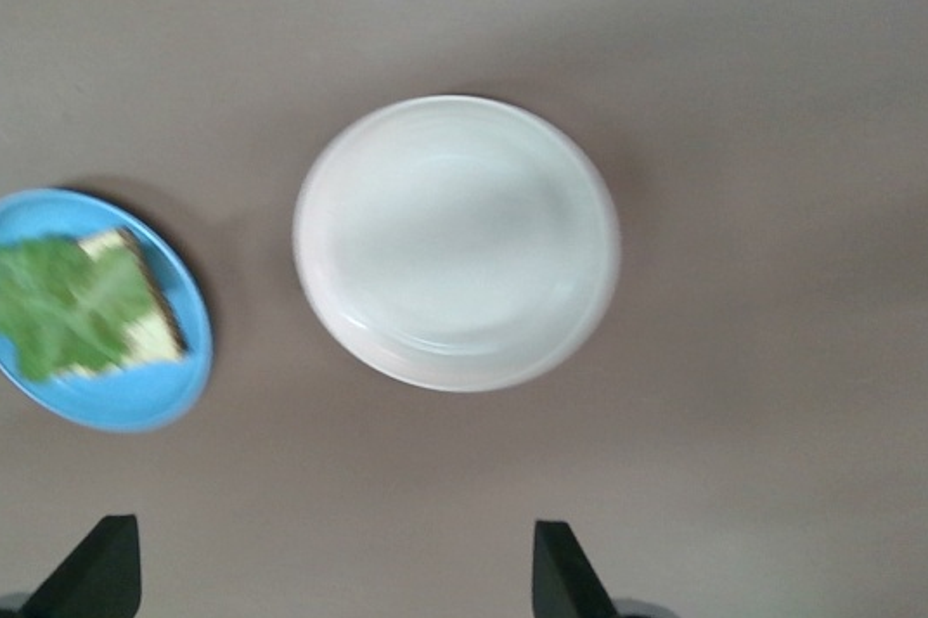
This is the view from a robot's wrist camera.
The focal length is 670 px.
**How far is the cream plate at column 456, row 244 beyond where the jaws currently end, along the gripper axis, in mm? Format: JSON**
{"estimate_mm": 277}

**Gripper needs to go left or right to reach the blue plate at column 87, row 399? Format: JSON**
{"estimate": "left"}

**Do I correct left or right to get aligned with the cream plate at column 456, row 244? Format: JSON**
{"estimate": "right"}

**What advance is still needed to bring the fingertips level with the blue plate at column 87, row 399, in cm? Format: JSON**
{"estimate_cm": 36.3}

